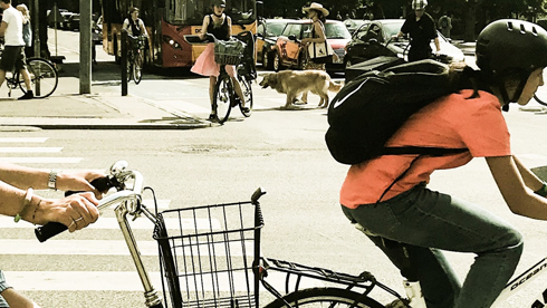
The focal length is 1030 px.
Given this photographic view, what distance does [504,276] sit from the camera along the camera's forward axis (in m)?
3.49

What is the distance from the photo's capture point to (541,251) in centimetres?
700

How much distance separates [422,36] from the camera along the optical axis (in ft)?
49.0

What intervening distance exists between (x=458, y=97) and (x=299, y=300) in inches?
32.6

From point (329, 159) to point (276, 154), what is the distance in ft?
2.15

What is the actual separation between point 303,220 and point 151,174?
241 cm

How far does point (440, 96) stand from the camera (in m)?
3.37

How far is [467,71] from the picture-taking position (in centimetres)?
342

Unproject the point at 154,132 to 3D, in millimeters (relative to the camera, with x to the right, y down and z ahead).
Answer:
(-1576, -287, 13636)

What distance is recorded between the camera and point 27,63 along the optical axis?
1819 centimetres

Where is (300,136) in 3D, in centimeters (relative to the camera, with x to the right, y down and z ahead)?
(35, -23, 1340)

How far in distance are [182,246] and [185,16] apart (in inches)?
970

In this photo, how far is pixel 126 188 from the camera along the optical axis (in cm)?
262

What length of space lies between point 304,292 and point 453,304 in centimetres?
56

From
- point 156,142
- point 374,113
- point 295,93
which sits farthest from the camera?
point 295,93

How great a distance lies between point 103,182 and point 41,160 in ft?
27.2

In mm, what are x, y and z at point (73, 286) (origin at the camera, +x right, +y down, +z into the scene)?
(-1124, 742, 5778)

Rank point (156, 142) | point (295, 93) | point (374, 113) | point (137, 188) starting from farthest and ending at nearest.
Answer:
1. point (295, 93)
2. point (156, 142)
3. point (374, 113)
4. point (137, 188)

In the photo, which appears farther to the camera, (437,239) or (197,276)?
(437,239)

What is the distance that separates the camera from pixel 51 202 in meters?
2.39

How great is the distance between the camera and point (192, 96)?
66.1 ft

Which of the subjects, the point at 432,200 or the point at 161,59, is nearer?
the point at 432,200

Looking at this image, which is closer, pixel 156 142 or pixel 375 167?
pixel 375 167
